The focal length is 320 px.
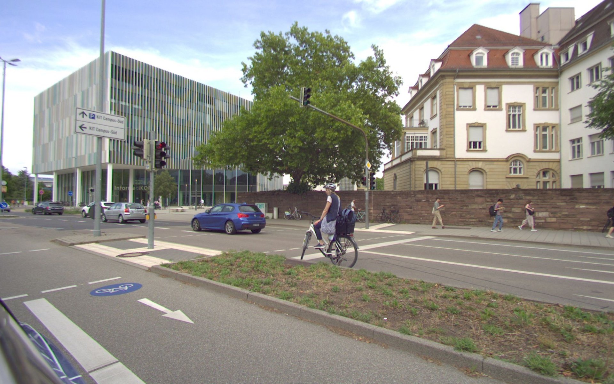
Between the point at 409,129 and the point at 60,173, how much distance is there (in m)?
82.8

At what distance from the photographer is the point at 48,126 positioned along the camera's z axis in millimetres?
77042

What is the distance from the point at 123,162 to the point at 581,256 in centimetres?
6569

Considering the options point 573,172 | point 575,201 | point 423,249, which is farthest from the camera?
point 573,172

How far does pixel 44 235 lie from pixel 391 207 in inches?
758

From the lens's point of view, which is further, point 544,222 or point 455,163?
point 455,163

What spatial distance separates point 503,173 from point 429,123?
32.3ft

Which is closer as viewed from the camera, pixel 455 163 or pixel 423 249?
pixel 423 249

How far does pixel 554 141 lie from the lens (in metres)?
33.6

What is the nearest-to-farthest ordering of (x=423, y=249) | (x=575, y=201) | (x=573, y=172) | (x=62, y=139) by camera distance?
(x=423, y=249) < (x=575, y=201) < (x=573, y=172) < (x=62, y=139)

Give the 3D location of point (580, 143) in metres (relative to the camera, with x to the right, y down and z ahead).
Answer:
(27.06, -4.46, 31.05)

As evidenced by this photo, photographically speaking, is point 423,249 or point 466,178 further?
point 466,178

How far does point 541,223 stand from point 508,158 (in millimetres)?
18175

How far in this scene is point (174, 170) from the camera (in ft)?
226

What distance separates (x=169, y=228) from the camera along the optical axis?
714 inches

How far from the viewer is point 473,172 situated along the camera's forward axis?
112 ft

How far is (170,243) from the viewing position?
10748mm

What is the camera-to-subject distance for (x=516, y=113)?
111 ft

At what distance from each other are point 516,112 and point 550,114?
3361mm

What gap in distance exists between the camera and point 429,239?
13917 millimetres

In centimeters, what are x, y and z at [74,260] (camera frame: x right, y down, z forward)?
(-558, 166, 780)

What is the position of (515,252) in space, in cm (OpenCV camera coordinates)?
(663, 188, 993)

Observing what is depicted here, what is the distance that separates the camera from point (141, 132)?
62.7 m
